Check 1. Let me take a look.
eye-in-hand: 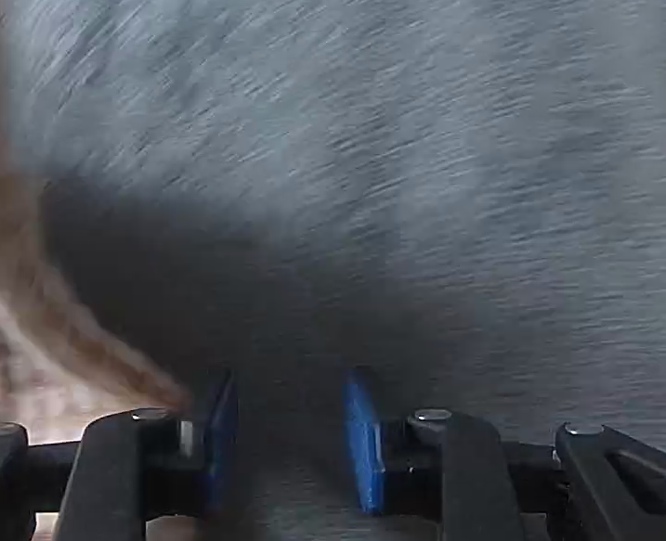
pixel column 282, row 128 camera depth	21.9cm
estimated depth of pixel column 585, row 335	17.3cm
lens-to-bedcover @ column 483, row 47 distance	20.9cm
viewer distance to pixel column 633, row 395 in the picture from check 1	16.4cm
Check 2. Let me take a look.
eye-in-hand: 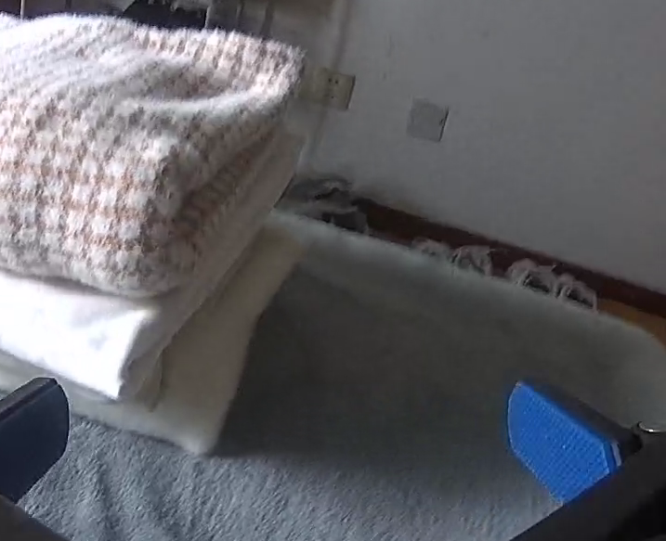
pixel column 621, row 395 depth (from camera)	55.7cm
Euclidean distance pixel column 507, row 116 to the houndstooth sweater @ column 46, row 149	136.8cm
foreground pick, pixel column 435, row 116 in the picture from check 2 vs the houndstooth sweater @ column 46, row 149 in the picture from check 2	the houndstooth sweater @ column 46, row 149 in the picture from check 2
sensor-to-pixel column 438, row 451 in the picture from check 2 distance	45.5cm
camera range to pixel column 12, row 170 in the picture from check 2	28.3cm
